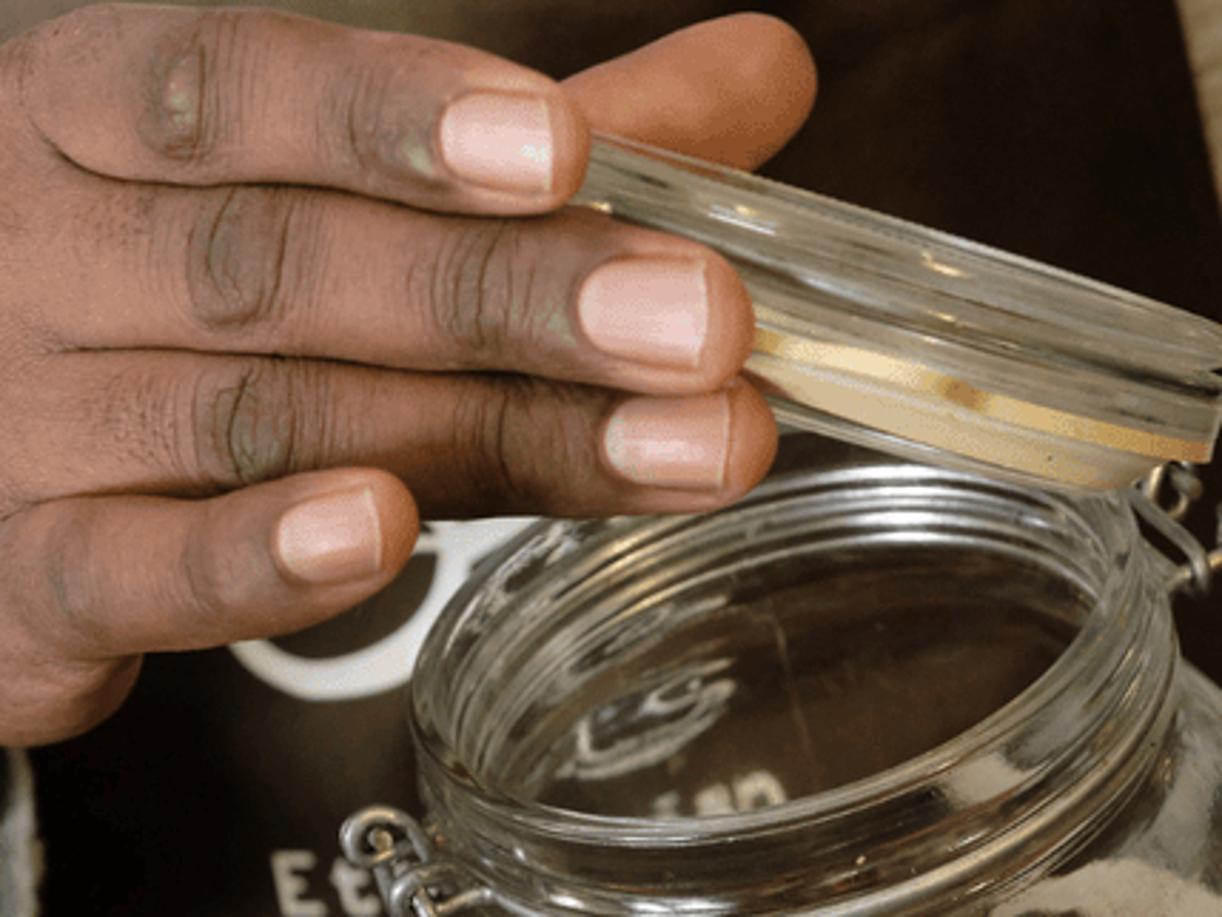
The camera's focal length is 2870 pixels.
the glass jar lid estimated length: 3.1 inches
